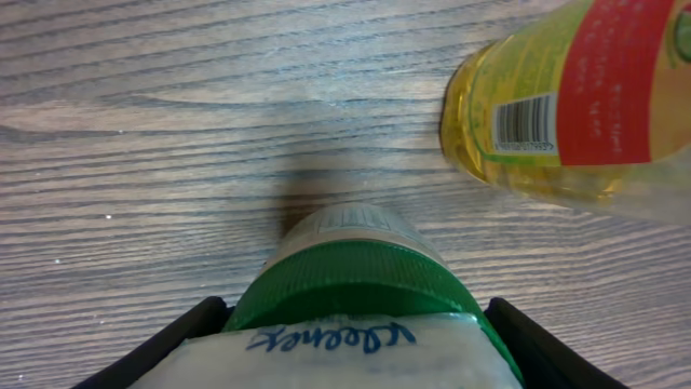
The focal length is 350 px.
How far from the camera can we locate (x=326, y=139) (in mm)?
158

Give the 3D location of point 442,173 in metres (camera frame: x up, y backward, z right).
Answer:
(0.010, -0.165, 0.045)

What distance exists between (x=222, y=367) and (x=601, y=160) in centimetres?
8.9

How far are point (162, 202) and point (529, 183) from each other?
0.146 m

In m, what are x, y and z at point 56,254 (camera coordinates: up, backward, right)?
(-0.026, -0.152, -0.127)

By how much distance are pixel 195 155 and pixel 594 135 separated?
143mm

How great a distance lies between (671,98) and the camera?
0.062m

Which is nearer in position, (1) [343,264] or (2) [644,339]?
(1) [343,264]

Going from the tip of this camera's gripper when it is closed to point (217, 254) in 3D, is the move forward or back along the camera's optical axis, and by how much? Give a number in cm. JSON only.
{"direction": "forward", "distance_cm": 6.4}

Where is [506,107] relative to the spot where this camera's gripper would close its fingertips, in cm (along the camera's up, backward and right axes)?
(6.2, -1.6, 5.2)

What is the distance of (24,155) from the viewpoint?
145mm

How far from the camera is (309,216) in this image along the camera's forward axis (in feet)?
0.506

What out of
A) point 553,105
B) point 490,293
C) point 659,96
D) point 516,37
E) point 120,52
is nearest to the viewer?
point 659,96

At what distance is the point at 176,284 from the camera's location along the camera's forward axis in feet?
0.522

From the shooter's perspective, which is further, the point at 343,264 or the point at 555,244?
the point at 555,244

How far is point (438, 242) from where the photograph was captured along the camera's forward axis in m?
0.170

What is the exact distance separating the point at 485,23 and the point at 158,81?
0.480 ft

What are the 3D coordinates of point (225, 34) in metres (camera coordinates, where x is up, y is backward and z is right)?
(0.068, -0.148, -0.051)

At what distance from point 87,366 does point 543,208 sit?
229 millimetres

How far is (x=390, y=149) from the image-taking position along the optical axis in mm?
161

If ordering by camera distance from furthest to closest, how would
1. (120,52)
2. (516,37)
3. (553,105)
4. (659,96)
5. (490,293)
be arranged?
(490,293) > (120,52) > (516,37) > (553,105) > (659,96)

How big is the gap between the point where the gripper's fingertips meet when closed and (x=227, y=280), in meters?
0.085

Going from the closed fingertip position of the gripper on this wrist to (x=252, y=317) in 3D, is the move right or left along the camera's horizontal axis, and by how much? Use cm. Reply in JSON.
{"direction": "left", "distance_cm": 1.9}

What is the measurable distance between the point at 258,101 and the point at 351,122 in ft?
0.137

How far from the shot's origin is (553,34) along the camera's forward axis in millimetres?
97

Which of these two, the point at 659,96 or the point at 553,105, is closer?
the point at 659,96

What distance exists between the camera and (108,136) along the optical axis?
14.8 centimetres
